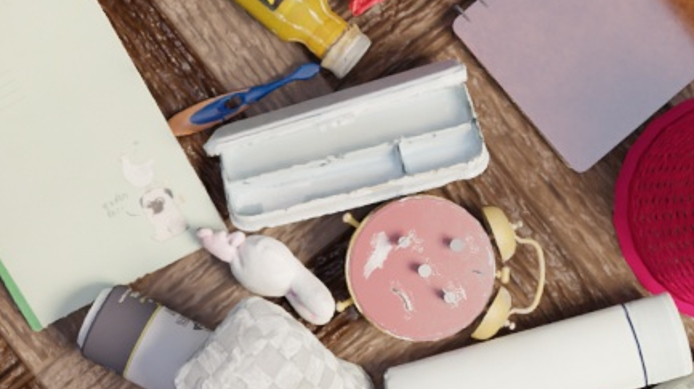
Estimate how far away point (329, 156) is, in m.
1.06
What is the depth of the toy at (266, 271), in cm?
114.9
